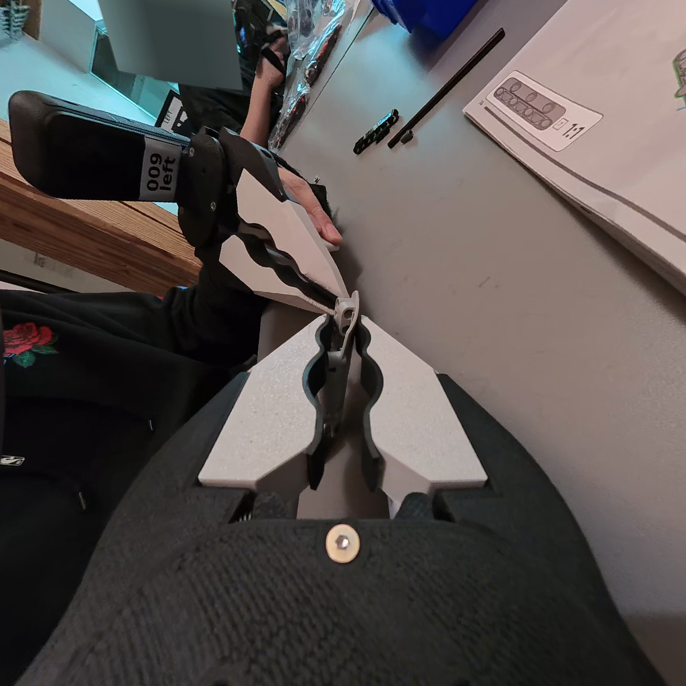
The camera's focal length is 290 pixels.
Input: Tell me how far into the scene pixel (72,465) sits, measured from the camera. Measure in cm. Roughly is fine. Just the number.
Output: 24
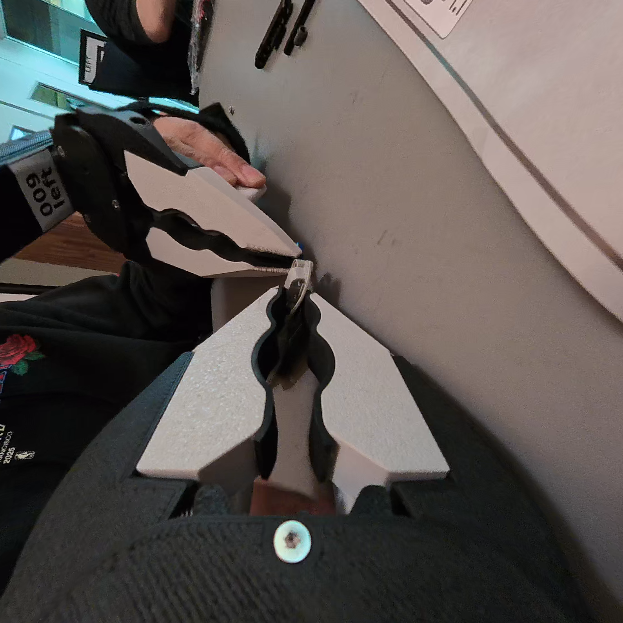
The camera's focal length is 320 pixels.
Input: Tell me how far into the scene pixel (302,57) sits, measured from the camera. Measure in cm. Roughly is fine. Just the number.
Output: 20
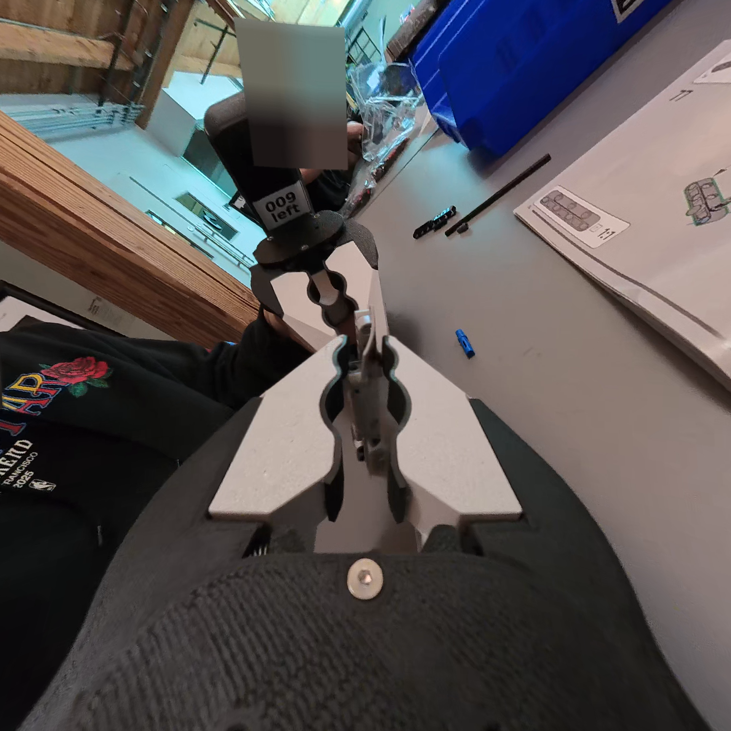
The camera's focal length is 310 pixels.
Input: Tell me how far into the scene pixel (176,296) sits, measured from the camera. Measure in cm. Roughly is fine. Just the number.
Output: 76
